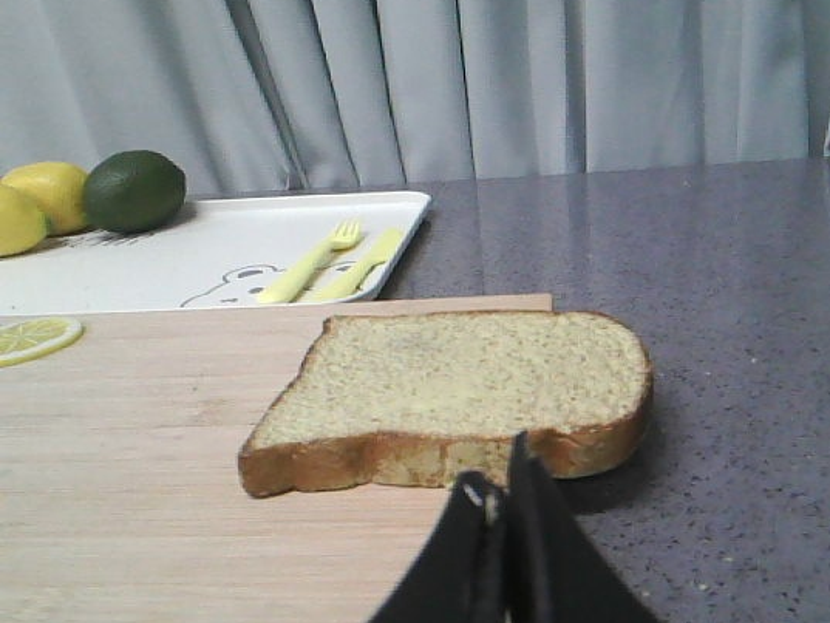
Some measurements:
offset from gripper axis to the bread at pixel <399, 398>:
left: 4 cm, down: 5 cm
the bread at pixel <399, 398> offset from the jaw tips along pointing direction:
15 cm
